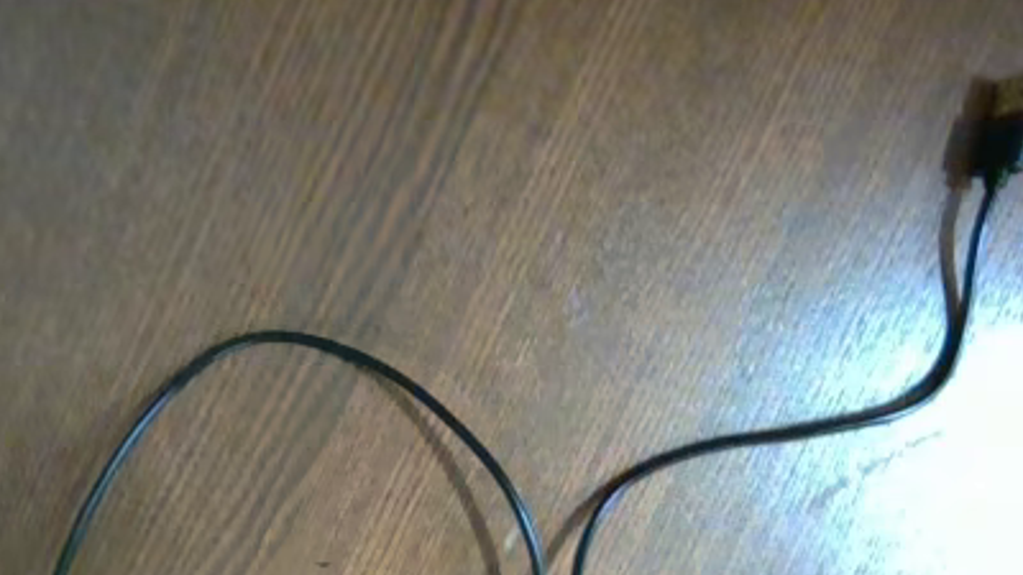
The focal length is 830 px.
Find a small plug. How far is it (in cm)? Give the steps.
Location: (1008, 126)
Opposite edges: (994, 179), (1022, 75)
Size in pixels = sqrt((1022 - 994)**2 + (179 - 75)**2) = 108 px
Actual size ~ 3.2 cm
Distance from the camera = focal length * actual size / size in pixels = 830 * 3.2 / 108 = 24.6 cm
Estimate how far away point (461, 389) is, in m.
0.256
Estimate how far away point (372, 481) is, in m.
0.259
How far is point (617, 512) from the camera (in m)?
0.255
